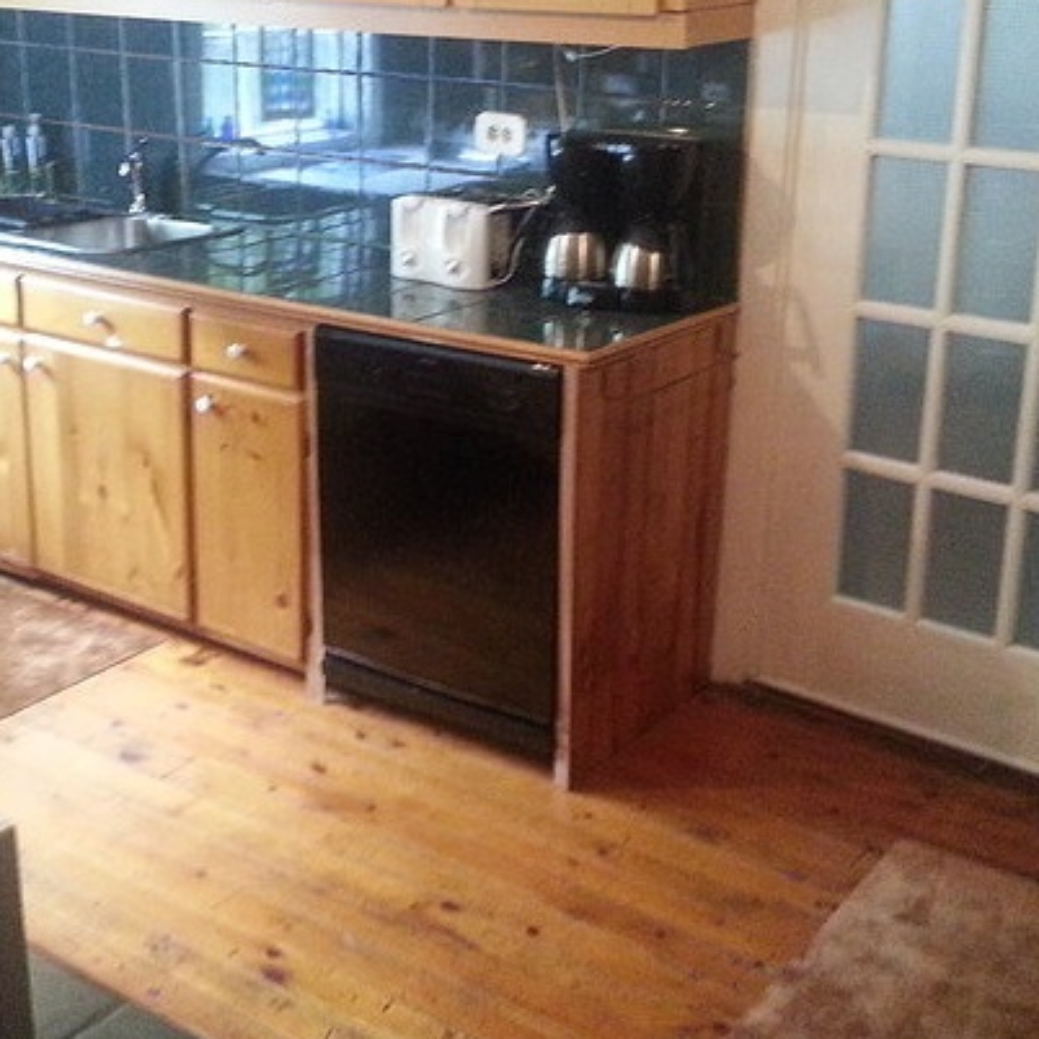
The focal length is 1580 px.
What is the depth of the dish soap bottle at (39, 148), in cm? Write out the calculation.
Endpoints: (36, 113), (42, 194)
True size ≈ 22.0 cm
Size in the image = sqrt((42 - 36)^2 + (194 - 113)^2) = 81 px
Distance = focal length * true size / size in the image = 1580 * 22.0 / 81 = 429.1 cm
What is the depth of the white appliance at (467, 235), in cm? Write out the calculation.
Endpoints: (391, 204), (543, 205)
True size ≈ 31.4 cm
Size in the image = sqrt((543 - 391)^2 + (205 - 204)^2) = 152 px
Distance = focal length * true size / size in the image = 1580 * 31.4 / 152 = 326.4 cm
